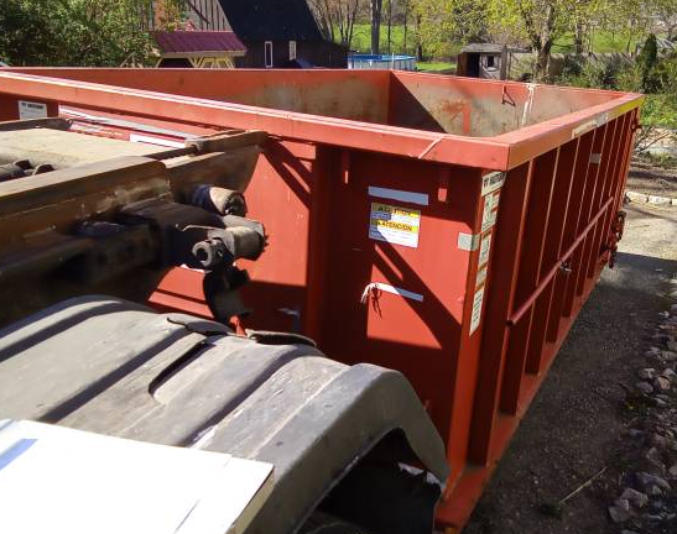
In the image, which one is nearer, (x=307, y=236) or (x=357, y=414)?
(x=357, y=414)

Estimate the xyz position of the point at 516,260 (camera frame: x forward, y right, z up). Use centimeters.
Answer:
(304, 80, 3)

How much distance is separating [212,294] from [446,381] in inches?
46.0

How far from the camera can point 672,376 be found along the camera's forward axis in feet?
17.4

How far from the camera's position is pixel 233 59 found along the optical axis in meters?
30.2

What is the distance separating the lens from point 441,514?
294cm

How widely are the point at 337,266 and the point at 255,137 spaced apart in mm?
649

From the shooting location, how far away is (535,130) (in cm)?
300

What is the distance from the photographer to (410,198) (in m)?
2.73

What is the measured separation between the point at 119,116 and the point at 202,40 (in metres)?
25.5

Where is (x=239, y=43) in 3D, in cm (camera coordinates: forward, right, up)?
(3017, -418, 953)

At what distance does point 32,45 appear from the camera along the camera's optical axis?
1474 cm

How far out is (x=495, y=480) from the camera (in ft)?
12.8

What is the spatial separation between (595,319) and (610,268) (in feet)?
5.59

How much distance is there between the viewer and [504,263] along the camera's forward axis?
2.97 meters

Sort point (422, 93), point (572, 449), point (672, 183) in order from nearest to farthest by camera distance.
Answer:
point (572, 449), point (422, 93), point (672, 183)

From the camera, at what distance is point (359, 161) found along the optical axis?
280 cm

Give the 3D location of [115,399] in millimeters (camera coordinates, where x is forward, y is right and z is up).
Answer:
(1323, -418, -252)

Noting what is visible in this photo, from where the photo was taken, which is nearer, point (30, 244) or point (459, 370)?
point (30, 244)

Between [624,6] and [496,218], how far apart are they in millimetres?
16576

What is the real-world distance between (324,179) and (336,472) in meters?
1.76

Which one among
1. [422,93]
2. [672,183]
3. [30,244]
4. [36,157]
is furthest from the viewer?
[672,183]

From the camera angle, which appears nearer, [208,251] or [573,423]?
[208,251]
